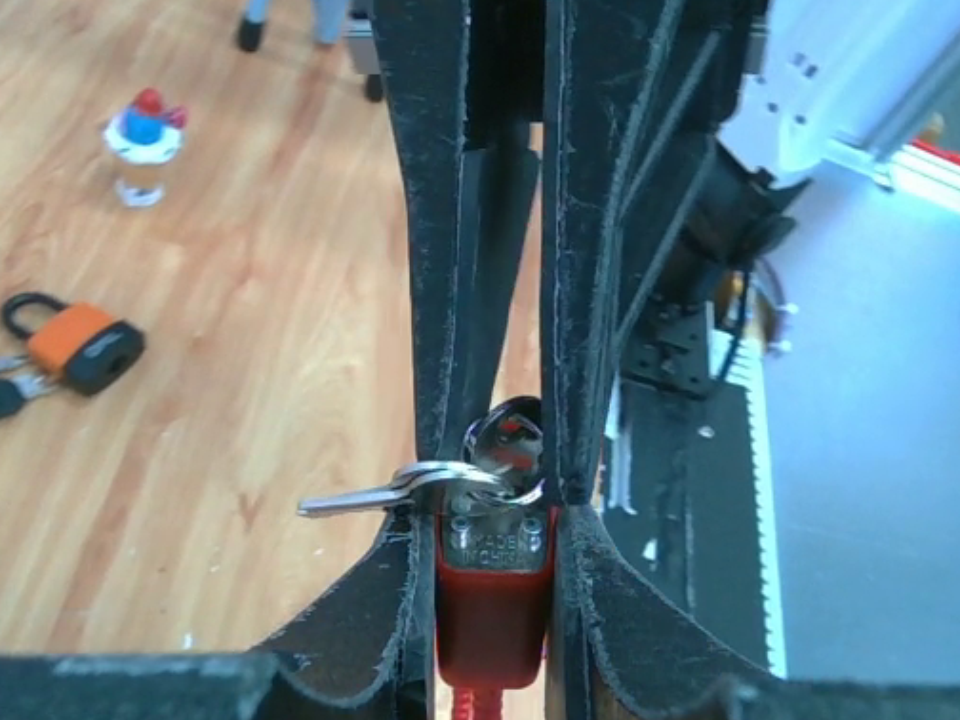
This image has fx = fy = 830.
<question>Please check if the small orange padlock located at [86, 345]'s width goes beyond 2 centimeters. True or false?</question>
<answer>true</answer>
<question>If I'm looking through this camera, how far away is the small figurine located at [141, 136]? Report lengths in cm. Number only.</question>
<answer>48.0</answer>
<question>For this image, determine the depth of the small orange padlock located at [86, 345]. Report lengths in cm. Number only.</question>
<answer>43.7</answer>
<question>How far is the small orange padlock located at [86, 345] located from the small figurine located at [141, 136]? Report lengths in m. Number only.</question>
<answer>0.133</answer>
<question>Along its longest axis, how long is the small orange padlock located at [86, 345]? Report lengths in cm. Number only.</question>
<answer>7.7</answer>
